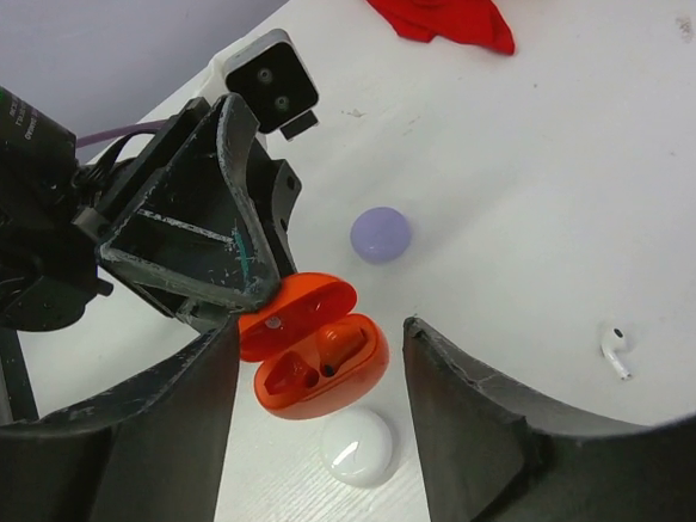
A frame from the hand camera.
1. Switching this landscape shot to portrait by rotating it 90 degrees to the left, is the white earbud @ [611, 341] above or below the white round disc @ [357, 442]?
Above.
2. If the image were rotated 180 degrees, which side of the white earbud @ [611, 341] would the purple disc @ [381, 233] be on, left or right?
Right.
